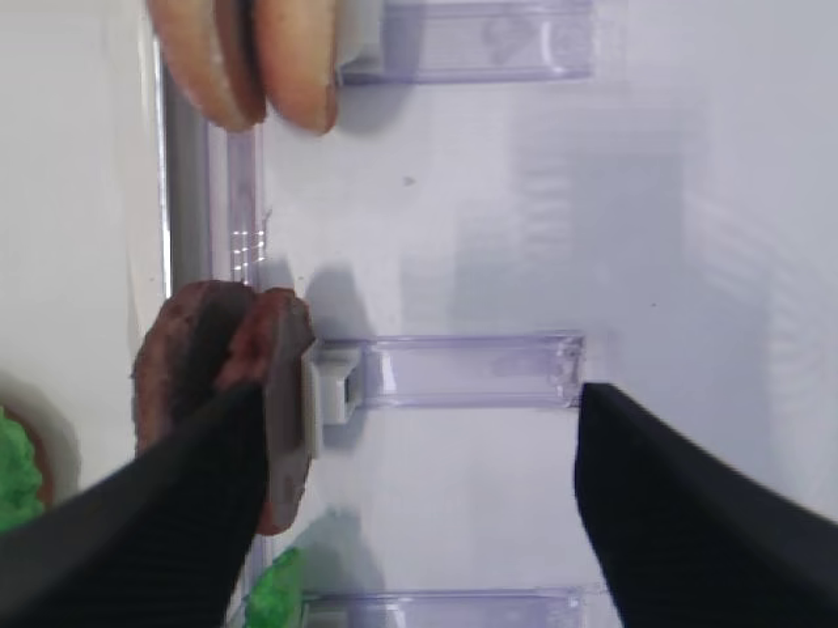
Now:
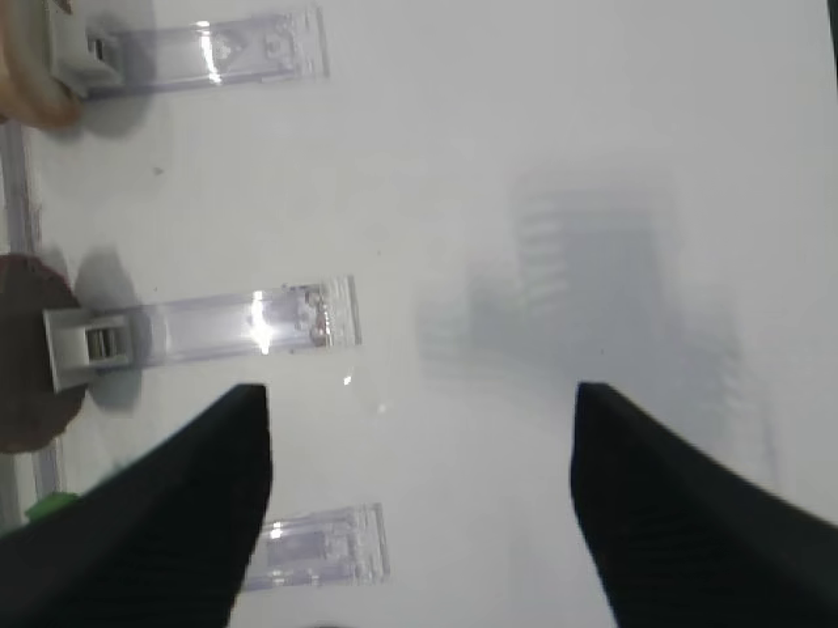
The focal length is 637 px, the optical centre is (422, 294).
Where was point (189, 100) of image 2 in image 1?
[456, 98]
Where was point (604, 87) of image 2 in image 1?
out of view
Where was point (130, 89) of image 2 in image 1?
[389, 78]
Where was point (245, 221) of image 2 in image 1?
[505, 252]
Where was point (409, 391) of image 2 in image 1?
hidden
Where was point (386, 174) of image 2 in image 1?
[683, 212]
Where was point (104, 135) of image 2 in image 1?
[350, 132]
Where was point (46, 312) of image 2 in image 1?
[303, 356]
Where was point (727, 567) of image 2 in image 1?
on the gripper
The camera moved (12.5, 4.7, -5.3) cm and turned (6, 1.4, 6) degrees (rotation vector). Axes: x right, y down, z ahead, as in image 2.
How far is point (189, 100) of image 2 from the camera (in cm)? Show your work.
Same point in image 1: (456, 98)
Lens distortion: small
With the camera's turn undone = (456, 98) rotated by (-6, -1.4, -6) degrees = (423, 167)
Shift in x = 423 - 189 = 234 px
Pixels from centre = 423 - 422 = 1 px
Depth = (focal length * move right - pixels from centre * move ahead) / shift = (637 * 12.5 - 1 * (-5.3)) / 234 = (7962.5 - (-5.3)) / 234 = 7967.8 / 234 = 34.1 cm
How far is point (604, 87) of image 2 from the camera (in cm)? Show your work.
Same point in image 1: out of view, so can't triangulate
Estimated depth ~ 34.5 cm
